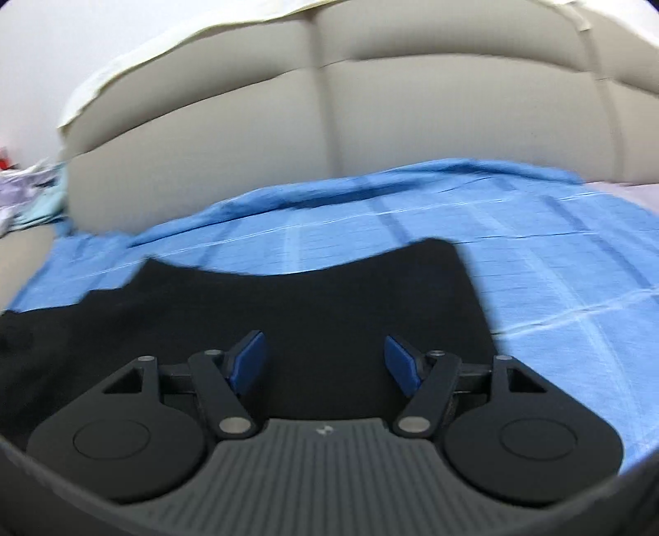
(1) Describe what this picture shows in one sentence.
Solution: A black gripper with blue pads is in front of a black cloth lying on a blue checked sheet, with a beige sofa backrest behind.
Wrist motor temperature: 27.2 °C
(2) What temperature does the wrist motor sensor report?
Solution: 27.2 °C
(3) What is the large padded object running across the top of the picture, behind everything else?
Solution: It is the beige, cushioned backrest of a sofa.
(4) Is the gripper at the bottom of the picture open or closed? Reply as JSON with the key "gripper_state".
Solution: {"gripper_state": "open"}
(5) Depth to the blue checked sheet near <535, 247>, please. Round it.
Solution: Around 9 in.
